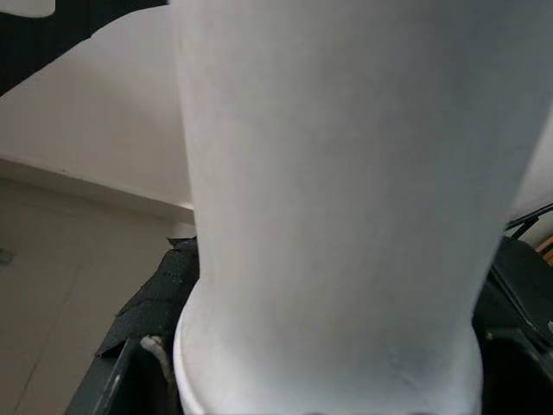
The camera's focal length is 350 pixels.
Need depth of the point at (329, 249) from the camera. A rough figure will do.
approximately 5 cm
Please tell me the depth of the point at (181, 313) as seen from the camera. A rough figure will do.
approximately 6 cm
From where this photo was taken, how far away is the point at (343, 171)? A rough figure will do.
approximately 5 cm
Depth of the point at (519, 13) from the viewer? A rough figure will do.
approximately 4 cm
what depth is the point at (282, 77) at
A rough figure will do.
approximately 5 cm
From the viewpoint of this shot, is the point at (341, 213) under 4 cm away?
no
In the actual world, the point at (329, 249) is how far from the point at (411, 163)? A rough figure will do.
approximately 2 cm
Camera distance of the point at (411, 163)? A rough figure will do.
approximately 5 cm
